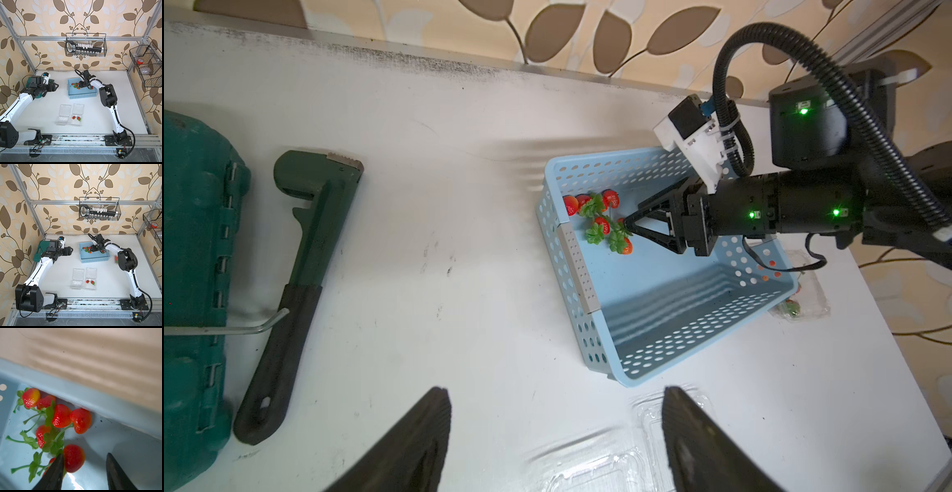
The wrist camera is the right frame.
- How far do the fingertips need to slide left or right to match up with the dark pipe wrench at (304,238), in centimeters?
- With respect to the gripper tips, the lateral displacement of the dark pipe wrench at (304,238) is 21.9 cm left.
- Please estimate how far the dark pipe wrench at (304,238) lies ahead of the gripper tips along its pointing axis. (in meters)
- In the gripper's forward direction, the gap from the tips to the dark pipe wrench at (304,238) measures 0.152 m.
